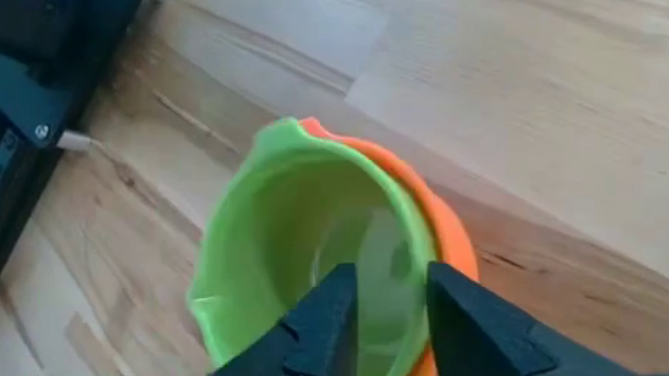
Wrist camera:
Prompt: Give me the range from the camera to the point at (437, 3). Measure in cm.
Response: 19.6 centimeters

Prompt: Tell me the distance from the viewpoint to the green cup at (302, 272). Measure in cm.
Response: 16.7 centimeters

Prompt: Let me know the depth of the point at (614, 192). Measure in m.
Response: 0.149 meters

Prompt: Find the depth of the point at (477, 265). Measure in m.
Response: 0.166 meters

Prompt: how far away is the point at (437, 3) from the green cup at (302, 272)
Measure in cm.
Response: 12.4 centimeters

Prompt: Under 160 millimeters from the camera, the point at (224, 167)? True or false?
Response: false

